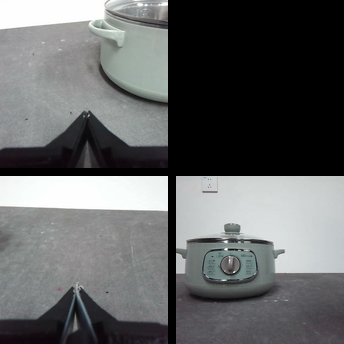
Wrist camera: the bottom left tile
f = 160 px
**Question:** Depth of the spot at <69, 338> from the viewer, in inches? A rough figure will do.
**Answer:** approximately 3 in

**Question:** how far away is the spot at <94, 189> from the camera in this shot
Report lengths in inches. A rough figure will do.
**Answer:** approximately 26 in

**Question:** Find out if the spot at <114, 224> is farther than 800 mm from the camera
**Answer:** no

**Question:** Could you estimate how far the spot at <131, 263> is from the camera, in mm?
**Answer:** approximately 369 mm

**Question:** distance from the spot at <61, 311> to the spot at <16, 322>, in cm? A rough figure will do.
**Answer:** approximately 3 cm

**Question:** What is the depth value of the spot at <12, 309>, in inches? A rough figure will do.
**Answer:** approximately 10 in

